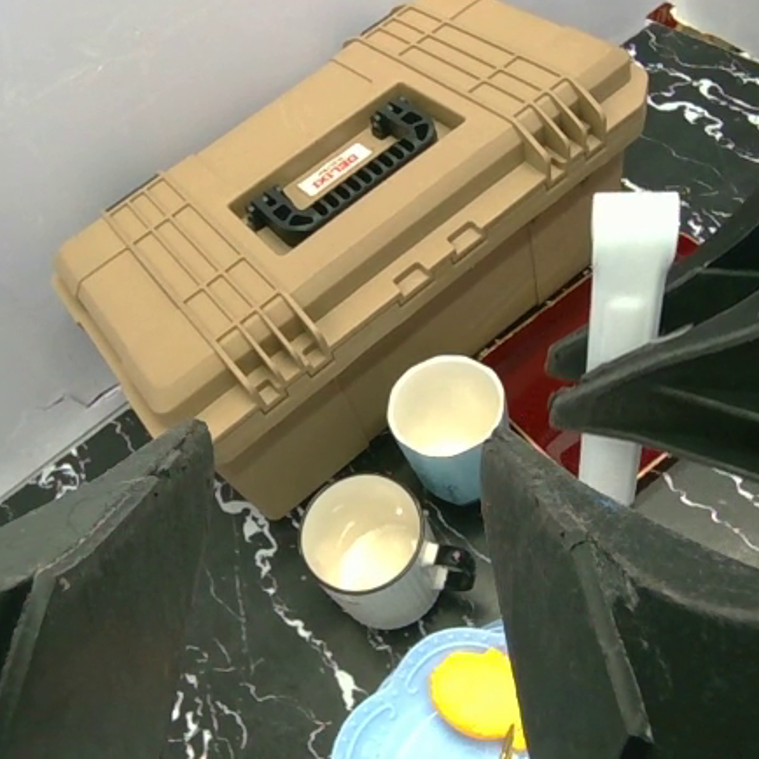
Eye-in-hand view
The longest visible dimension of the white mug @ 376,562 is 4.4 inches.
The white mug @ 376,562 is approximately 3.1 inches in width.
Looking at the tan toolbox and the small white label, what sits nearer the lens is the tan toolbox.
